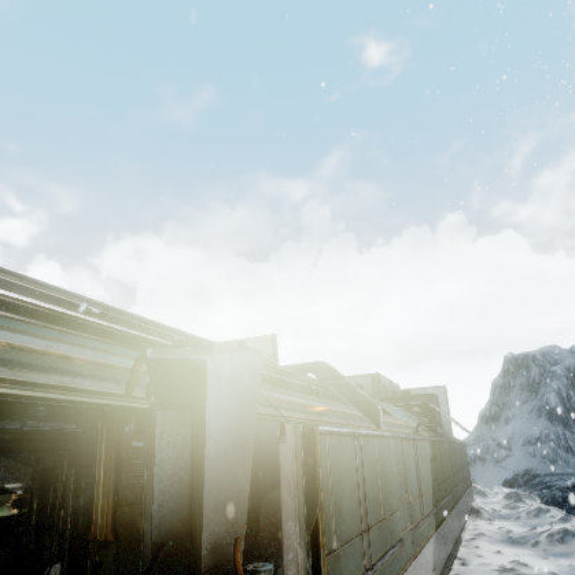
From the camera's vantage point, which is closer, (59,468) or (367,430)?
(367,430)

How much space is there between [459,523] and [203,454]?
43.8 feet

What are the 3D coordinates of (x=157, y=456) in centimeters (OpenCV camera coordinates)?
(-65, 85, 210)

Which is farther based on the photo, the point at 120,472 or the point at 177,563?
the point at 120,472

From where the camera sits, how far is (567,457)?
93.2 ft

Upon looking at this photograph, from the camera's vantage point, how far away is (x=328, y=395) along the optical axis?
749 centimetres

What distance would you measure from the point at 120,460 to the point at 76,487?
29.2 feet

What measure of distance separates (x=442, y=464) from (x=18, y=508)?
32.8 feet

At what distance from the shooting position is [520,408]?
113 ft

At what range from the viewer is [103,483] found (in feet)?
6.89

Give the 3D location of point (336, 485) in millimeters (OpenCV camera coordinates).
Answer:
(458, 1844, 3877)

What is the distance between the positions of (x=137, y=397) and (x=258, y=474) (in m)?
1.13

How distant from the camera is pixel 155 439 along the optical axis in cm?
213

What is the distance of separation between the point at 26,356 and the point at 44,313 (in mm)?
1676

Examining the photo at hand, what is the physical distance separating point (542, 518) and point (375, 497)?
14.5m

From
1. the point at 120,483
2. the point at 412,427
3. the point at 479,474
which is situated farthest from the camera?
the point at 479,474

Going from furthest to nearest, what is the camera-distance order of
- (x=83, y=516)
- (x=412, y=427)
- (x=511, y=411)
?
(x=511, y=411), (x=412, y=427), (x=83, y=516)

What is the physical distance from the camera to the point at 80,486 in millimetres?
9259

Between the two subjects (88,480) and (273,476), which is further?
(88,480)

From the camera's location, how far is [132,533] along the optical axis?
2.09m

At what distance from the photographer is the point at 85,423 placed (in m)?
9.59

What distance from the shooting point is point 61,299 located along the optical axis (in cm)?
501

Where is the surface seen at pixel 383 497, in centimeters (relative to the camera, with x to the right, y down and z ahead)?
(120, 265, 522)
